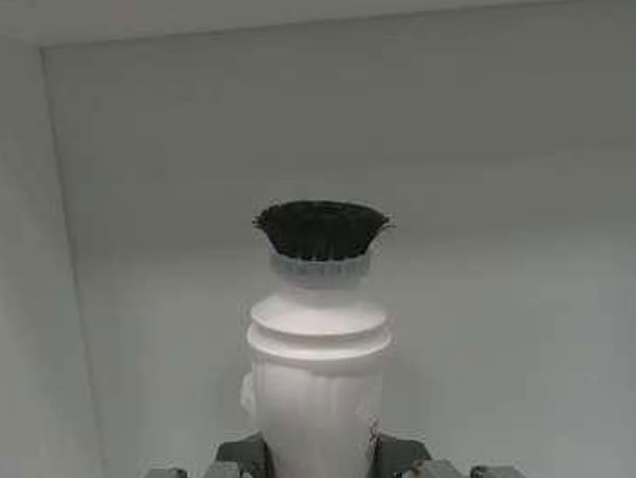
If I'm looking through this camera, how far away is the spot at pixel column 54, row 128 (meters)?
Roughly 0.266 meters.

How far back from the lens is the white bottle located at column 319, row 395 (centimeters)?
It's roughly 18.6 centimeters from the lens.

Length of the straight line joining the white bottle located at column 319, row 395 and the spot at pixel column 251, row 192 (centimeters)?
It's about 10.8 centimeters.

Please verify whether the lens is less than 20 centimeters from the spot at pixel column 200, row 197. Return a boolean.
False

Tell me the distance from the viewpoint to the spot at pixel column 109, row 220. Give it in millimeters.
Roughly 273 millimeters from the viewpoint.

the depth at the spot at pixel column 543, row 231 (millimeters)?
The camera is 274 millimeters from the spot at pixel column 543, row 231.

